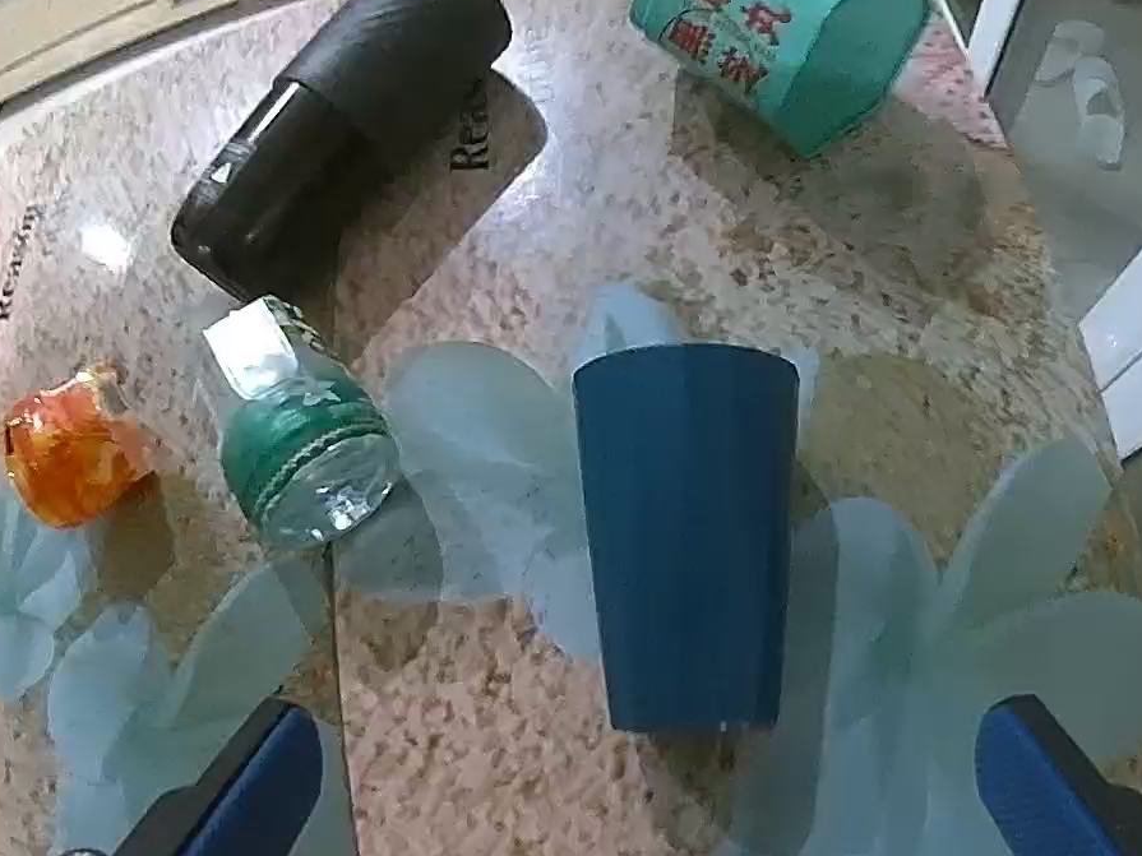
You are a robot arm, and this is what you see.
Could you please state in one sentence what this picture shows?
The picture shows several containers and small items lying on a speckled surface with a translucent floral pattern, seen between two gripper fingers.
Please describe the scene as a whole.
A speckled, pinkish-brown surface with pale floral shapes holds a tapered blue object, a black cylindrical item, a clear and green bottle-like item with a white top, a shiny orange item and a teal container with red characters. The tips of two blue and black gripper fingers appear at the lower corners. Light reflects off the surface in places.
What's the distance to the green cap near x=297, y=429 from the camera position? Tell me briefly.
It's roughly 9.0 in from the lens.
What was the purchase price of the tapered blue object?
The price cannot be determined from the photo.
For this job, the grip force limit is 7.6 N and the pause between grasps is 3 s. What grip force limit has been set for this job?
7.6 N
